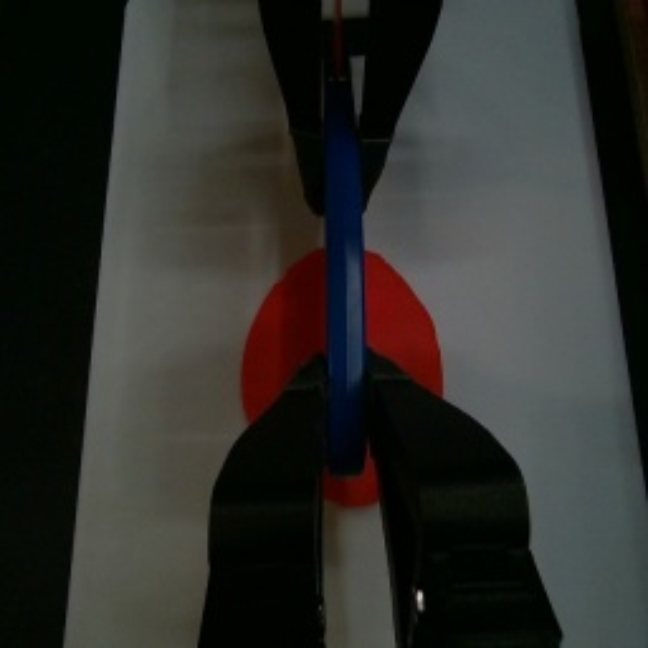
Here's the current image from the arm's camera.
* **the point at (x=388, y=218) z distance from camera:** 20.8 cm
* **range to the point at (x=510, y=44):** 23.0 cm
* **the point at (x=464, y=251) depth estimate:** 20.2 cm
* **distance camera to the point at (x=140, y=532):** 17.9 cm
* **camera-to-point at (x=456, y=360) distance:** 19.1 cm
